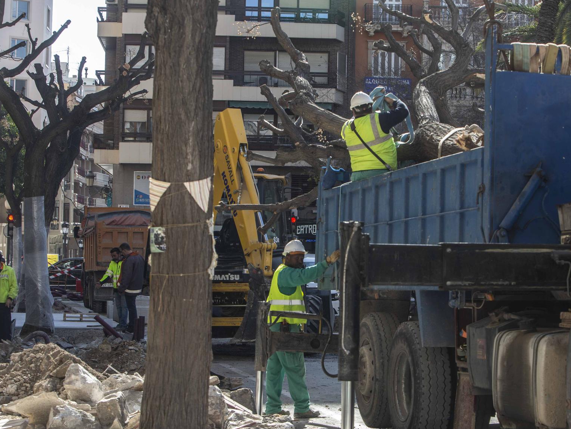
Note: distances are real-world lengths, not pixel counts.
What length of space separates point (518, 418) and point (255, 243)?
15167 millimetres

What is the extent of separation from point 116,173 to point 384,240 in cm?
5809

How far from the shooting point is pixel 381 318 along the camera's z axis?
15.5 metres

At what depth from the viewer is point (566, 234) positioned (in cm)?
1050

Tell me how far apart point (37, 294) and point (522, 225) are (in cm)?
1821

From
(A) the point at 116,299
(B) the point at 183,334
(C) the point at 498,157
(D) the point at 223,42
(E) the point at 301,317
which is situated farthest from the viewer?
(D) the point at 223,42

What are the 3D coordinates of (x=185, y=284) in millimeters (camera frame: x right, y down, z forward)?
(-542, 376, 9031)

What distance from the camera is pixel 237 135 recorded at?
2559 cm

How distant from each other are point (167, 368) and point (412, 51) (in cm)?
5959

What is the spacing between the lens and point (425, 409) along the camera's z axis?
43.2 feet

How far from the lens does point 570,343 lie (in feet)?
30.2

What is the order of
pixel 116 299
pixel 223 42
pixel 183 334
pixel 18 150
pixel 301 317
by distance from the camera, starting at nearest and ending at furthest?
pixel 183 334, pixel 301 317, pixel 116 299, pixel 18 150, pixel 223 42

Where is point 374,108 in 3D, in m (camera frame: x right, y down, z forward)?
(0.90, -1.08, 16.97)

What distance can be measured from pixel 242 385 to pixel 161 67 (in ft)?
35.2

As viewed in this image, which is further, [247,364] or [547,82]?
[247,364]

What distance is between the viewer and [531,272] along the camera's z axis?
32.2 ft

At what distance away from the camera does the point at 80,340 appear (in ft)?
97.7

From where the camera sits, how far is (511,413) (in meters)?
10.7

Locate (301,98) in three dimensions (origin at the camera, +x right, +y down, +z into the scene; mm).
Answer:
(248, -1833, 26353)

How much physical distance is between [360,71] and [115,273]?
38.3m

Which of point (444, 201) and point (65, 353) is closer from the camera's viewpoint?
point (444, 201)

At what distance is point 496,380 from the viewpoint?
10.9 metres

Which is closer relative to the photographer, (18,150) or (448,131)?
(448,131)
